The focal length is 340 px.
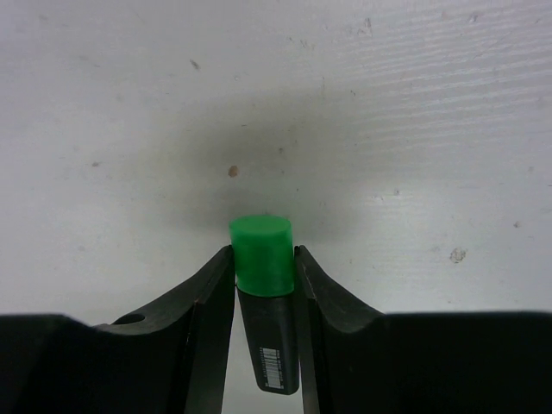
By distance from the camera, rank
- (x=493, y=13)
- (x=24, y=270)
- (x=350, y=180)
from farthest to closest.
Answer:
(x=24, y=270)
(x=350, y=180)
(x=493, y=13)

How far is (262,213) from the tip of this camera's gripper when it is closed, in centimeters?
1.9

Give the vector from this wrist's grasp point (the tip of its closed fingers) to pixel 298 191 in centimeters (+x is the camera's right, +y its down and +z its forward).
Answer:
(1.4, -2.7, 0.0)

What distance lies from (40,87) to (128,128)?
42 mm

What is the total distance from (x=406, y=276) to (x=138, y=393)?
136 mm

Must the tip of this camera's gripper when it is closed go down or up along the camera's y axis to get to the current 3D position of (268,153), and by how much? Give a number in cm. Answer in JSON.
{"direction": "up", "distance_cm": 4.3}

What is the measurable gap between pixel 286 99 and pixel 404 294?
0.350 ft

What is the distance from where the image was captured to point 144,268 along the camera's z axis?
0.610ft

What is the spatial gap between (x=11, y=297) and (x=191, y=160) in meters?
0.170

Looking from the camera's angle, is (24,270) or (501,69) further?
(24,270)

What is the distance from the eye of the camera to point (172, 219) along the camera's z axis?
16.8 centimetres

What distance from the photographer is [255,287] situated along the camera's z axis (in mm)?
142

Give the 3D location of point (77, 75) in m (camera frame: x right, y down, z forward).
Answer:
(-0.085, -0.057, 0.143)

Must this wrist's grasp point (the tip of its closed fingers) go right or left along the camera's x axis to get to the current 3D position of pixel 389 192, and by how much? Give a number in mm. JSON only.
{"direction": "right", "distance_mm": 52}

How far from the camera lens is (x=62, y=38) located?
137 millimetres

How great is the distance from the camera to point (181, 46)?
0.427ft

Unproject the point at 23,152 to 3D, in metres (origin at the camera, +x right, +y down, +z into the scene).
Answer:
(-0.125, -0.028, 0.165)

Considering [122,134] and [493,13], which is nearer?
[493,13]

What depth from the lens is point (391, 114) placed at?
0.128 metres

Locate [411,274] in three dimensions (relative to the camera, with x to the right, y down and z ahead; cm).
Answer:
(6.3, 3.0, 15.9)

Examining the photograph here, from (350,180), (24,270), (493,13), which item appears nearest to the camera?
(493,13)

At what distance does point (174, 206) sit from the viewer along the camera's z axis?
16.4 cm

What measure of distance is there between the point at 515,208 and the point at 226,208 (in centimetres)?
12.2

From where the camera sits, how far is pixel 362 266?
16.1cm

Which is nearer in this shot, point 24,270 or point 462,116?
point 462,116

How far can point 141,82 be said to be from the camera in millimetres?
139

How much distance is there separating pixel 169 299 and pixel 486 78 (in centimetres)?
12.6
